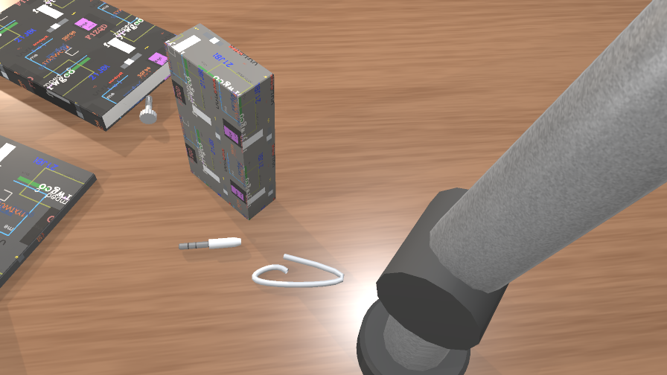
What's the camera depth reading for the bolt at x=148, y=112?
64.3 centimetres.
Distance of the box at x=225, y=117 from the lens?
47.9 centimetres.
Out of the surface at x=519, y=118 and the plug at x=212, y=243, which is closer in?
The plug at x=212, y=243.
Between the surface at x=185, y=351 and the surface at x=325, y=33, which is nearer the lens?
The surface at x=185, y=351.
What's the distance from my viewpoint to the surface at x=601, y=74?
21.5 centimetres.
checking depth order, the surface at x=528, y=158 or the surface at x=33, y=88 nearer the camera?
The surface at x=528, y=158.
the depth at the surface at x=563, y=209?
25.2 centimetres.
